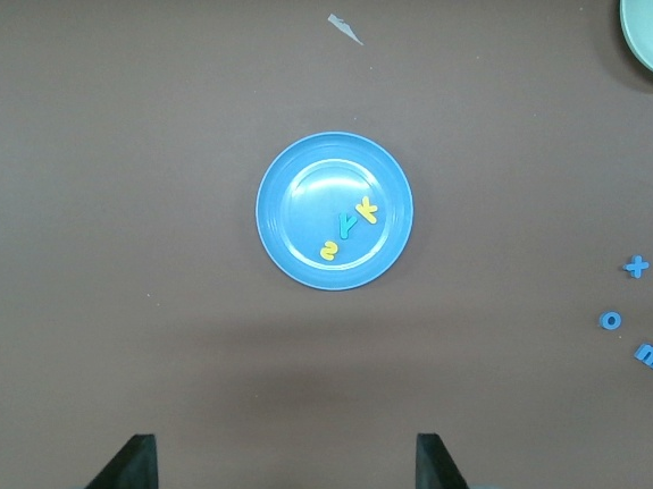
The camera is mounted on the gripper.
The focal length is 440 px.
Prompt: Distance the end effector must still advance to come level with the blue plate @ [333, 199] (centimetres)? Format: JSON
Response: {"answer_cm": 41.5}

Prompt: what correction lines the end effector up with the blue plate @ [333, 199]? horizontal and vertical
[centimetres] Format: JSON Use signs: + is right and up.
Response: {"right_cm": 3.2, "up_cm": 12.7}

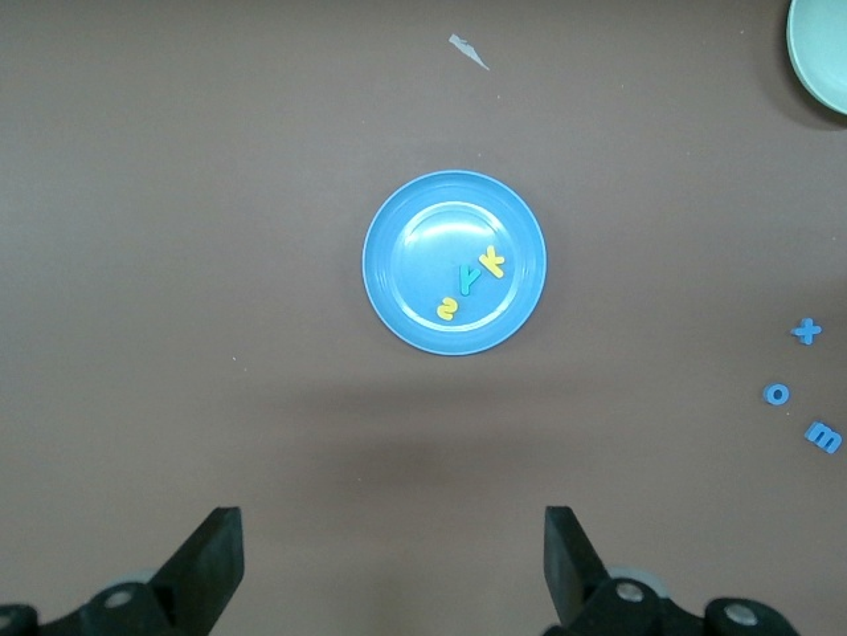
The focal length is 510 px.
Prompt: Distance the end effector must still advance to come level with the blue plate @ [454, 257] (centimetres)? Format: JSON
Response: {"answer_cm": 41.2}

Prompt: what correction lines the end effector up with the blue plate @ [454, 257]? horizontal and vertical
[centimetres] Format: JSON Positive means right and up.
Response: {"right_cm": 3.9, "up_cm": 9.9}

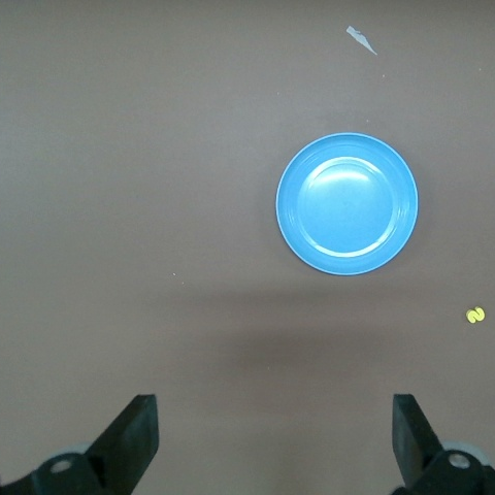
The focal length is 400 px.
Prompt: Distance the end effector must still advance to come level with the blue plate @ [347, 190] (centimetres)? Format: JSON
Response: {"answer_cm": 41.7}

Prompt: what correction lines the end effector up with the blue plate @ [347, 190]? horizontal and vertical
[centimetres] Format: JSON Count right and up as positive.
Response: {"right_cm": 7.5, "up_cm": 11.4}

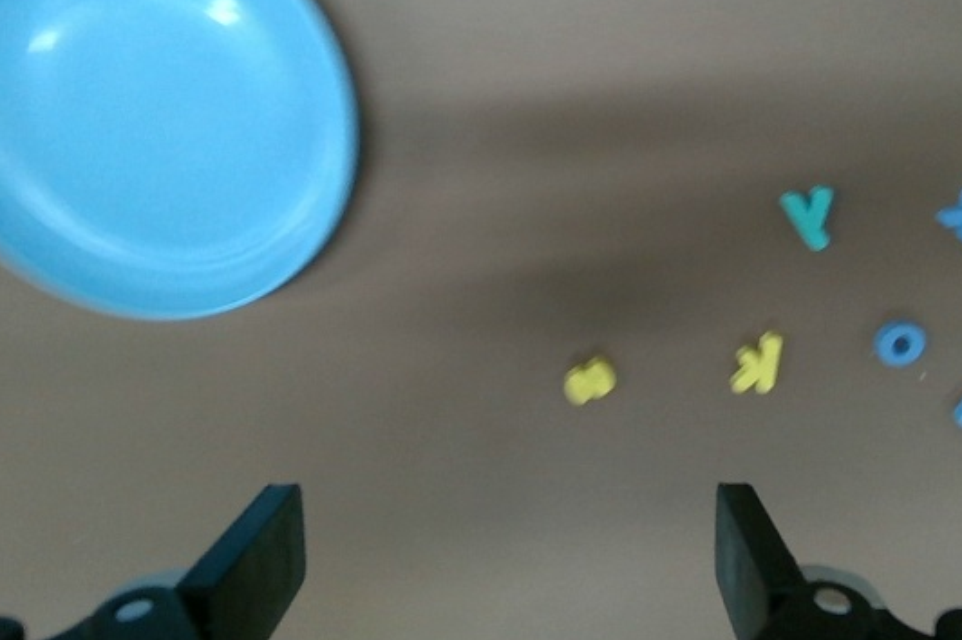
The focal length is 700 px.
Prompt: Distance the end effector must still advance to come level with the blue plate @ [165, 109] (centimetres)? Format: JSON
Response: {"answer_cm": 17.7}

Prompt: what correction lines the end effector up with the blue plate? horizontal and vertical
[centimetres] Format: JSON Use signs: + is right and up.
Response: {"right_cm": -17.6, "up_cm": 10.7}

